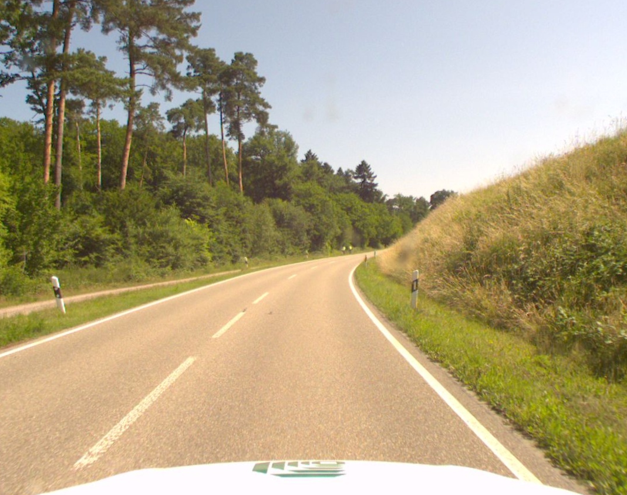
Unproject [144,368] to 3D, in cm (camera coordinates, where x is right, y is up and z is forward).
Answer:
(-222, -155, 734)

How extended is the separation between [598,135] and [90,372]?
1731 centimetres

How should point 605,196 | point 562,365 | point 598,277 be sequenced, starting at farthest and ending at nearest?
point 605,196, point 598,277, point 562,365

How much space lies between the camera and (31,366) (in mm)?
7472

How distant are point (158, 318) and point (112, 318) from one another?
113 centimetres

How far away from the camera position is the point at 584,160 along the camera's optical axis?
1694cm

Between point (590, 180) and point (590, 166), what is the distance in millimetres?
1804

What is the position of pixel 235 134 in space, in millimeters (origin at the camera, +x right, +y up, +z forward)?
(-10184, 14278, 72410)

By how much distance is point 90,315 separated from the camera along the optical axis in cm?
1267

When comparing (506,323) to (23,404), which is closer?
(23,404)

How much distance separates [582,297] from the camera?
9.31 meters

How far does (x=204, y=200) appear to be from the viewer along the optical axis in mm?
57351

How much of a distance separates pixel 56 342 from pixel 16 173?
78.0 ft

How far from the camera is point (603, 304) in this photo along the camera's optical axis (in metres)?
8.54

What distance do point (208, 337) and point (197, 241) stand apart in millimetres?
39595

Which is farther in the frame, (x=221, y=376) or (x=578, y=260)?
(x=578, y=260)

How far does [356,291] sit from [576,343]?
471 inches

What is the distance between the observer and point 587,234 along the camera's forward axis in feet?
37.2

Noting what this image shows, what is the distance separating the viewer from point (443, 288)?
49.4ft

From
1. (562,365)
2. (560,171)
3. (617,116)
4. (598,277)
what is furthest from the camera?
(560,171)

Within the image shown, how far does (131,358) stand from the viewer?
26.0ft

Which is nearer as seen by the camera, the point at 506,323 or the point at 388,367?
the point at 388,367

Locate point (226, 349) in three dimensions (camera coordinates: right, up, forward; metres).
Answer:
(-1.37, -1.54, 8.65)
